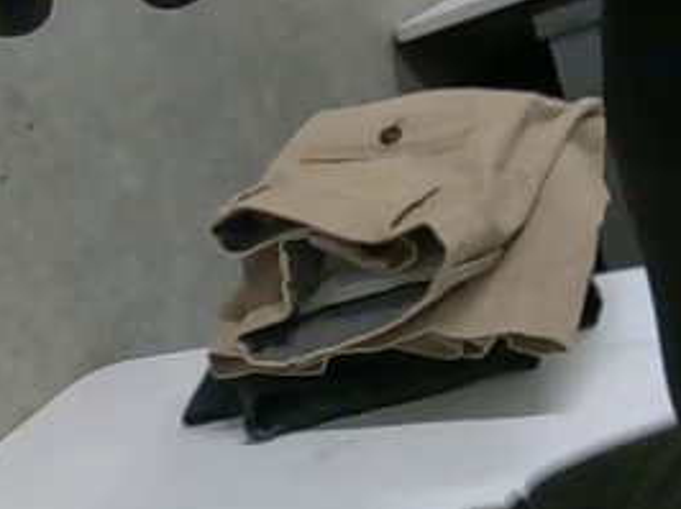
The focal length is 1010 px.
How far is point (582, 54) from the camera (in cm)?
160.2
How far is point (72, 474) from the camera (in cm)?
76.7
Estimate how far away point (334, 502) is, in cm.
56.4
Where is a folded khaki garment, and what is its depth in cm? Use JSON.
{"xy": [428, 221], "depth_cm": 55.1}
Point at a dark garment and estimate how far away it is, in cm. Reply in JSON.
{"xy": [336, 392], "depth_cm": 66.2}
